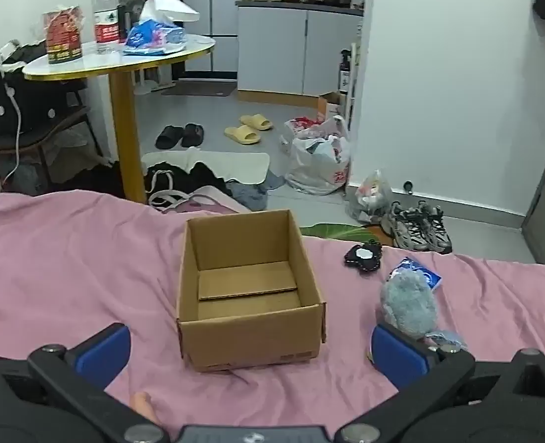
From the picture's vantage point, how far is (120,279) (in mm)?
534

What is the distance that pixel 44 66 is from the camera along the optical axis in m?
0.780

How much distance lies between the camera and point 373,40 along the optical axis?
4.044 ft

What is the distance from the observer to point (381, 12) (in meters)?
1.162

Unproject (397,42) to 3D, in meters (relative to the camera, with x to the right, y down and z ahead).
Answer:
(0.476, -0.672, 1.219)

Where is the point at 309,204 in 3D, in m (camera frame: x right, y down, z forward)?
(0.157, -0.074, 1.577)

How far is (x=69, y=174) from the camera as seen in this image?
144.2 cm

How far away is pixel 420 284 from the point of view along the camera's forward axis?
0.438m

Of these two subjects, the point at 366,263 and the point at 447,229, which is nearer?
the point at 366,263

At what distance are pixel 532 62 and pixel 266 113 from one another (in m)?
1.723

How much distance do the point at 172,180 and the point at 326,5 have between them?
1.727 m

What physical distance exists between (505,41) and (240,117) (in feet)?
5.416

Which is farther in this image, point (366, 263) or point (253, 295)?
point (366, 263)

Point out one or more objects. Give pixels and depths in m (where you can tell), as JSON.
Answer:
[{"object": "blue tissue pack", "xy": [427, 274]}, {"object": "grey-blue plush toy", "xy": [409, 302], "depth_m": 0.434}, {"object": "empty open cardboard box", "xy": [253, 289], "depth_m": 0.531}, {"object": "round yellow-legged table", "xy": [118, 61], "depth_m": 0.750}, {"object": "pink bed sheet", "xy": [34, 264], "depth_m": 0.536}]

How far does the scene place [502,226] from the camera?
1.535m

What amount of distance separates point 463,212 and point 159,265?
144.8cm

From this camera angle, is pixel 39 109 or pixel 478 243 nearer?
pixel 39 109

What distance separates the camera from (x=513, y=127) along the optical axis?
4.240ft
